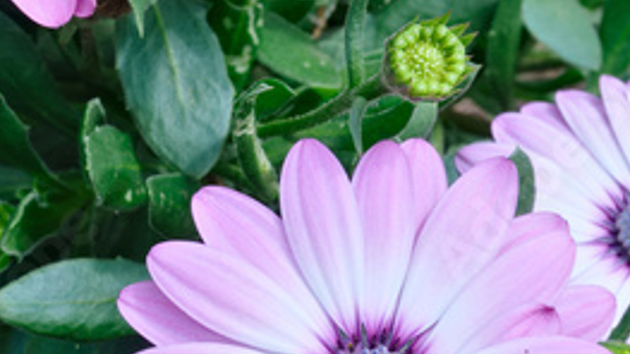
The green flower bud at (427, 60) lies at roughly 25cm from the camera.
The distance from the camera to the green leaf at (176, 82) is 27cm.
